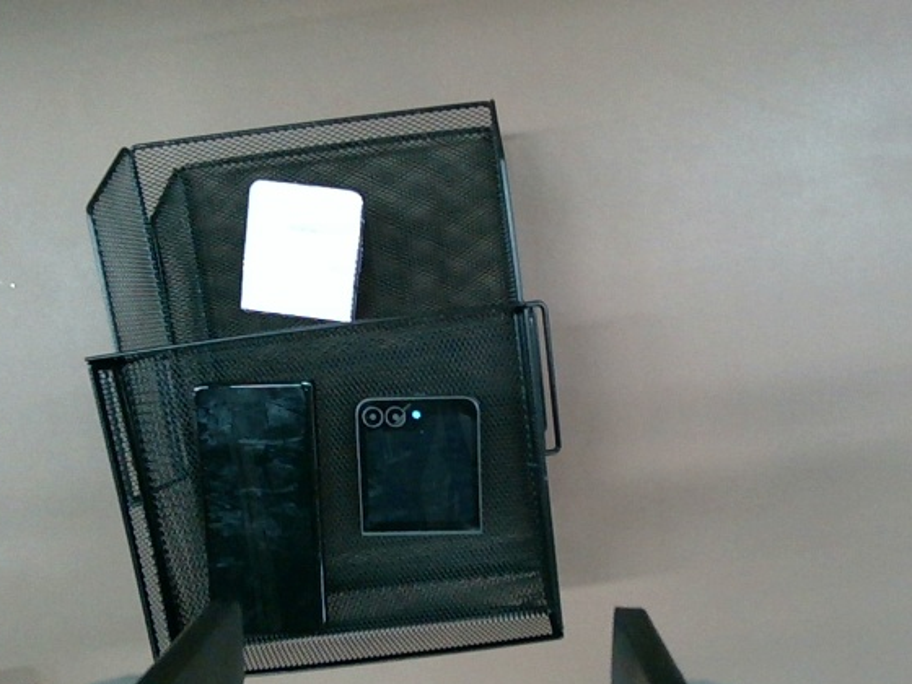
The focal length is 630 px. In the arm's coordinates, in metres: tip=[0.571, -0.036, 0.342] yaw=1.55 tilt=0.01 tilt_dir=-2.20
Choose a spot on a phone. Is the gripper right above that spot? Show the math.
Phone: at (417, 440)
Spot straight below the gripper: (456, 459)
Offset right in the image ≈ -0.022 m
Offset up in the image ≈ 0.012 m
Image right, in the arm's axes = (cos(yaw), sin(yaw)) = (cos(1.55), sin(1.55)) = (0.021, 1.000)
Image up, in the arm's axes = (-sin(yaw), cos(yaw)) = (-1.000, 0.021)
Move = offset right * image right + offset up * image up = -0.022 * (0.021, 1.000) + 0.012 * (-1.000, 0.021) = (-0.012, -0.022) m
New position = tip + move = (0.571, -0.036) + (-0.012, -0.022) = (0.559, -0.058) m
Distance to move = sqrt((-0.012)^2 + (-0.022)^2) = 0.025 m
Lined up (within 0.02 m)? 0.025 >= 0.02, so no
